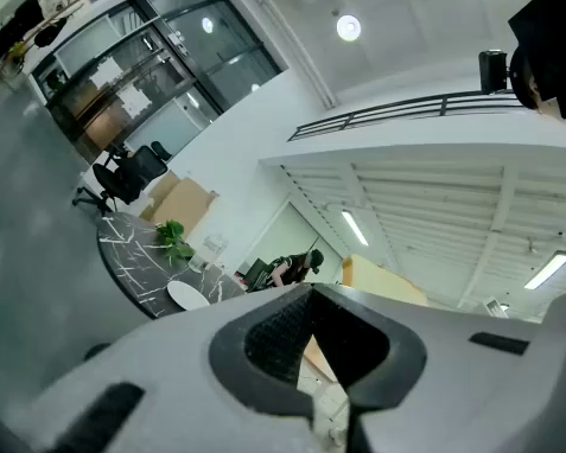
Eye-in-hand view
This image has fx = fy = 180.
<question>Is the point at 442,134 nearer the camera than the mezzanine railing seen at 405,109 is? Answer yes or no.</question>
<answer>yes</answer>
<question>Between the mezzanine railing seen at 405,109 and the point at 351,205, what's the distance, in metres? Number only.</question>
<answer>1.922</answer>
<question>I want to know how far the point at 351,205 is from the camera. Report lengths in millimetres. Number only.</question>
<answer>3236</answer>
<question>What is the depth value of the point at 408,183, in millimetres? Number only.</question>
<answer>1962</answer>
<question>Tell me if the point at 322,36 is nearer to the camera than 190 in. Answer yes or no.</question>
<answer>yes</answer>
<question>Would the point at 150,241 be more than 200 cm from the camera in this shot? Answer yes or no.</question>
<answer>no</answer>
